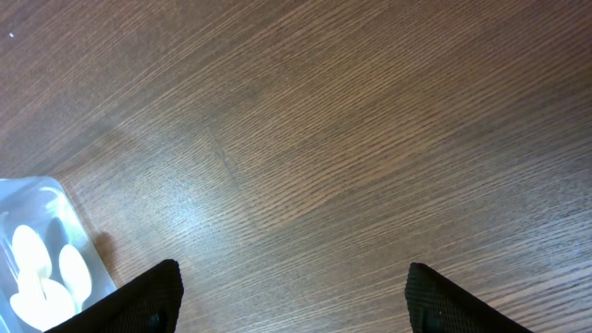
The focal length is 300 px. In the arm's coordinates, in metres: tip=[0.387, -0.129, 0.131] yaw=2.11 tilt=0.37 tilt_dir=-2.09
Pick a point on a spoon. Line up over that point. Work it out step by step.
Spoon: at (72, 265)
Where the gripper would land: (328, 191)
Offset right in the picture ≈ -0.234 m
Offset up in the picture ≈ -0.077 m
Picture right, in the arm's axes = (cos(yaw), sin(yaw)) = (cos(2.11), sin(2.11)) = (-0.513, 0.858)
Picture up, in the arm's axes = (-sin(yaw), cos(yaw)) = (-0.858, -0.513)
Move = offset right × picture right + offset up × picture up = -0.234 × (-0.513, 0.858) + (-0.077) × (-0.858, -0.513) = (0.186, -0.161) m
Goal = tip + move = (0.387, -0.129) + (0.186, -0.161) = (0.573, -0.290) m
Distance to move = √(0.186² + (-0.161)²) = 0.246 m
Lined up already (within 0.02 m)? 0.246 ≥ 0.02, so no
